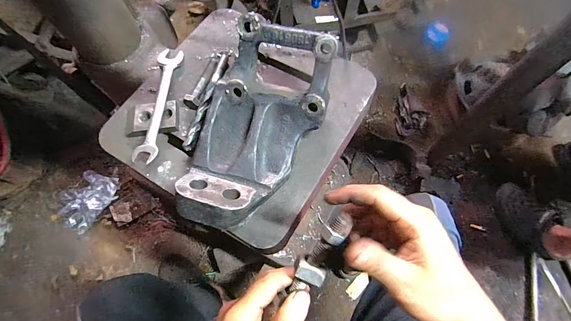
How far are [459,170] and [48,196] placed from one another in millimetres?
1530

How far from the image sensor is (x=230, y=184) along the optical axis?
13.95 inches

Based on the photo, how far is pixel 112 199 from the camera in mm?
1103

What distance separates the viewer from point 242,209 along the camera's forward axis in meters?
0.32

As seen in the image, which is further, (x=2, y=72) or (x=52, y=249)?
(x=2, y=72)

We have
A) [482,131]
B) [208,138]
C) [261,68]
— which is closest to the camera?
[208,138]

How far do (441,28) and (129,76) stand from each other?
131.3 cm

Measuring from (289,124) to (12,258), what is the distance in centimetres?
120.6

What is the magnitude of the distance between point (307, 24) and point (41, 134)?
44.39 inches

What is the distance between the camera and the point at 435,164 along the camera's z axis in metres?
1.11

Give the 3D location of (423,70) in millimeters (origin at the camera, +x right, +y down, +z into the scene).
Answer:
(575, -373, 1246)

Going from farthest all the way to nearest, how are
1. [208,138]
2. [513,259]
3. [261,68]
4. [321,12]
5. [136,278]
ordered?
[321,12], [513,259], [136,278], [261,68], [208,138]

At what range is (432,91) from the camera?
4.070ft

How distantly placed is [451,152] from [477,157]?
0.331 ft

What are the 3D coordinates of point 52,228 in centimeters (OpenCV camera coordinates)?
(-82.4, 24.1, 108.2)

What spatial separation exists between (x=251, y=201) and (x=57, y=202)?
112.0cm

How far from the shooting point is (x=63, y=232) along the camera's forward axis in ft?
3.51

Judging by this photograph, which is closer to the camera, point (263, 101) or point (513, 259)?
point (263, 101)

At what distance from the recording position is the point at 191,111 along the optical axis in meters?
0.44

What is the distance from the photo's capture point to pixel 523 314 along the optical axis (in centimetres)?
93.5

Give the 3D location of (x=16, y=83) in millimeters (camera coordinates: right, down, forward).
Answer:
(-1041, -300, 1199)

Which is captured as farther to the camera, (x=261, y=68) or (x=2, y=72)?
(x=2, y=72)

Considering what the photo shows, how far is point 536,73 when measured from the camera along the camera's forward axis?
0.56 meters
